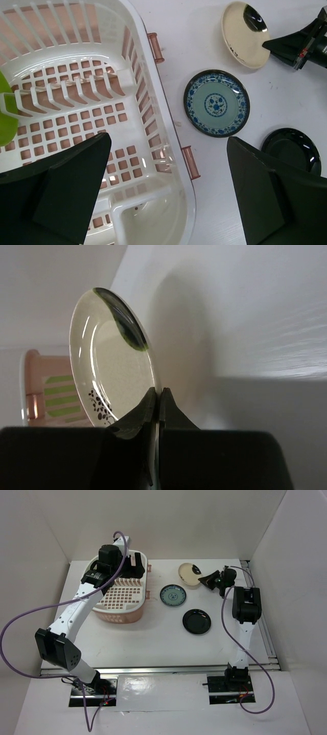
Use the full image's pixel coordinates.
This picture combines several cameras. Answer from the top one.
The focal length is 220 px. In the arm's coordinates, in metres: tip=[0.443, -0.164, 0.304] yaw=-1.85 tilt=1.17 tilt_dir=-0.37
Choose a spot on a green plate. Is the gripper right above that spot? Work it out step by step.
Green plate: at (6, 118)
Going straight down, the gripper lands at: (142, 161)
Gap right in the picture: about -0.226 m
Gap up in the picture: about 0.063 m
Picture right, in the arm's axes = (cos(yaw), sin(yaw)) = (cos(-1.85), sin(-1.85)) = (-0.276, -0.961)
Picture up, in the arm's axes = (-sin(yaw), cos(yaw)) = (0.961, -0.276)
Move = gap right * picture right + gap up * picture up = -0.226 * (-0.276, -0.961) + 0.063 * (0.961, -0.276) = (0.123, 0.200) m
Target = tip + move = (0.443, -0.164) + (0.123, 0.200) = (0.566, 0.036) m
Distance to move = sqrt(0.123^2 + 0.200^2) = 0.235 m
Lined up (within 0.02 m)? 0.235 >= 0.02, so no
